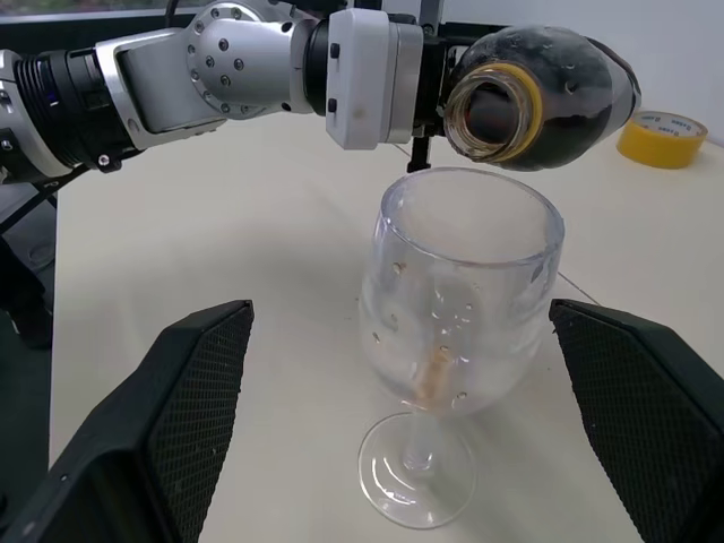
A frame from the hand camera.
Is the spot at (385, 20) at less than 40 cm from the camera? yes
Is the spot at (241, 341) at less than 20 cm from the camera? yes
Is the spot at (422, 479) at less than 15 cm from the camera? no
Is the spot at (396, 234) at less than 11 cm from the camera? no
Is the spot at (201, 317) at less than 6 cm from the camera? no
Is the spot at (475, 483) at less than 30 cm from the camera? yes
